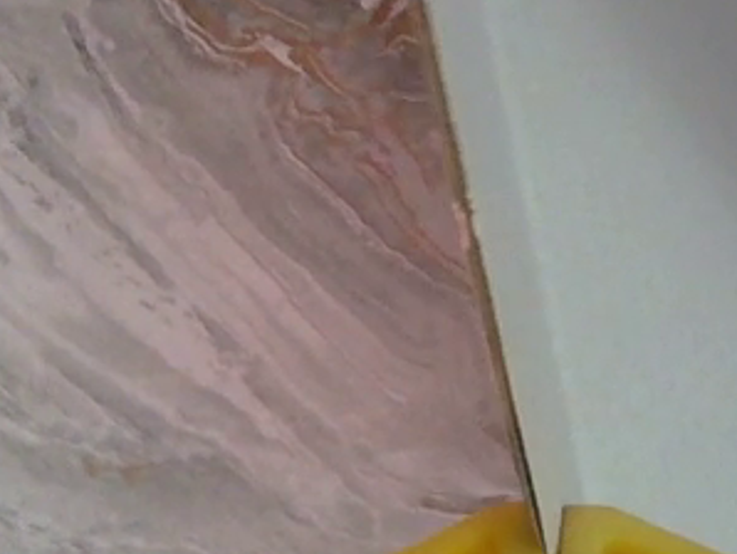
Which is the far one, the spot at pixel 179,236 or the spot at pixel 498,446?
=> The spot at pixel 498,446
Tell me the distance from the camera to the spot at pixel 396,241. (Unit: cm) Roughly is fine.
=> Approximately 22cm
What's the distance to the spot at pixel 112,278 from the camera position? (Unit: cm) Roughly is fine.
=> Approximately 20cm
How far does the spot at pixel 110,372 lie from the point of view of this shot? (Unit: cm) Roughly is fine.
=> Approximately 21cm
